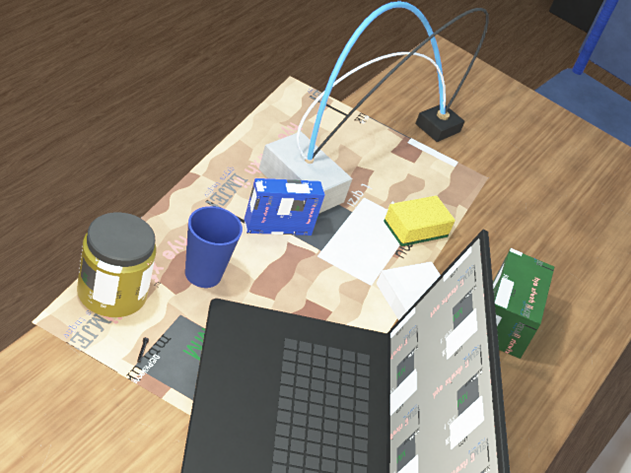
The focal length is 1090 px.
The camera sees the cup at pixel (208,255) at a depth of 1.37 m.
Relative to the camera, the jar at pixel (116,264) sits at a depth of 1.28 m.
In the depth comparison of point (77,45) and point (289,148), the closer one is point (289,148).
The box at pixel (520,300) appears at a camera distance of 1.44 m.
The z-distance from the camera to point (76,385) is 1.27 m.
Along the optical axis, point (79,132) is offset behind point (114,271) by 1.65 m.
